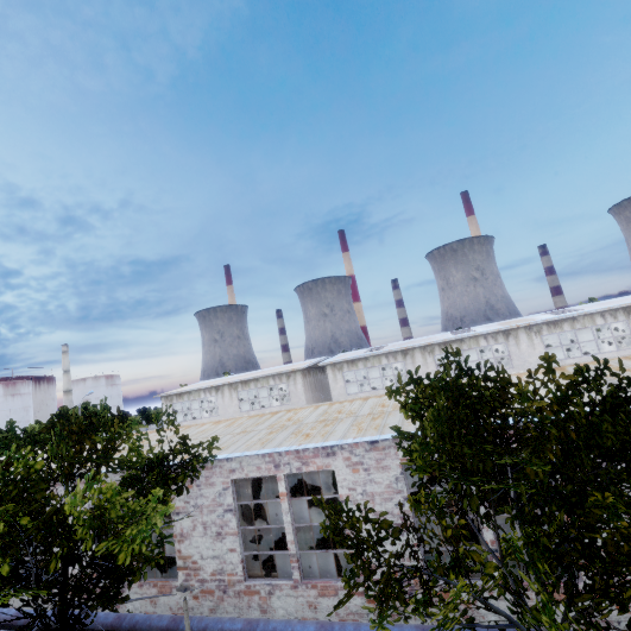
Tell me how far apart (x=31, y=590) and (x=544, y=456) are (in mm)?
9088

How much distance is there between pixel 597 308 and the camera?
29.5m

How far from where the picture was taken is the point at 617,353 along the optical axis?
28.6 meters

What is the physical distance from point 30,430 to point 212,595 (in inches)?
2290

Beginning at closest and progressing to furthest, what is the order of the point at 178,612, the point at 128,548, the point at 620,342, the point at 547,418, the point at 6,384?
the point at 547,418, the point at 128,548, the point at 178,612, the point at 620,342, the point at 6,384

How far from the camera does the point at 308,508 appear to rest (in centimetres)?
2112

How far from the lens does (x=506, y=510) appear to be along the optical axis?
4131mm

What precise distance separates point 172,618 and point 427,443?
9868 mm

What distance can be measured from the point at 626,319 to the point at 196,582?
31931 mm

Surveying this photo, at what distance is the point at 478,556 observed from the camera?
18.8ft

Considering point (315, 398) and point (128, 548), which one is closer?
point (128, 548)

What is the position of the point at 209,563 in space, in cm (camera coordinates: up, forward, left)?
(-835, 1282, 358)

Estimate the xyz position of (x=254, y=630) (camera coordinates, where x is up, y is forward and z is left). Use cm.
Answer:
(-799, 979, 156)

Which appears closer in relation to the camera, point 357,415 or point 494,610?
point 494,610

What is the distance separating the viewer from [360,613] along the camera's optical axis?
11205 mm

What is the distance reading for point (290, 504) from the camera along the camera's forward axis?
12.3 meters

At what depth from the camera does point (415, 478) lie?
64.2ft

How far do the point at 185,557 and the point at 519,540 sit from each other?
12281mm

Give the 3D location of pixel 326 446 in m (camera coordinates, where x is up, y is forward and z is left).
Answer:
(-4.00, 11.67, -0.29)

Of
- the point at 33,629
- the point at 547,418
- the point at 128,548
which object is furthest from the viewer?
the point at 33,629

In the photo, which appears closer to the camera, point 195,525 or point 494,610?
point 494,610

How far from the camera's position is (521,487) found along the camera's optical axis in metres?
4.27

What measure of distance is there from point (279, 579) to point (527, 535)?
1062 centimetres
